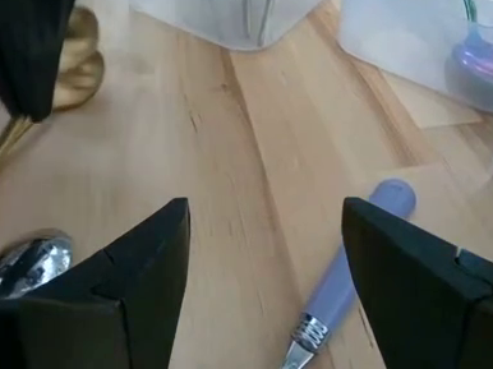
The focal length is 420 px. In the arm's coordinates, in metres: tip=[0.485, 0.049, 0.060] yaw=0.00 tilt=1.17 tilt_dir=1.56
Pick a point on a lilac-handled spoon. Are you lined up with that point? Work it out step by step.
Lilac-handled spoon: pixel (340, 285)
Going straight down, the gripper lands at: (256, 320)
Offset right in the picture: about 0.032 m
Offset up in the picture: about 0.011 m
Picture right, in the arm's axes = (cos(yaw), sin(yaw)) = (cos(0.00), sin(0.00)) = (1.000, 0.000)
Picture up, in the arm's axes = (-sin(yaw), cos(yaw)) = (0.000, 1.000)
Move = offset right * picture right + offset up * picture up = 0.032 * (1.000, 0.000) + 0.011 * (0.000, 1.000) = (0.032, 0.011) m
Goal = tip + move = (0.485, 0.049) + (0.032, 0.011) = (0.517, 0.060) m
Distance to move = sqrt(0.032^2 + 0.011^2) = 0.034 m
Lined up (within 0.02 m)? 0.034 >= 0.02, so no
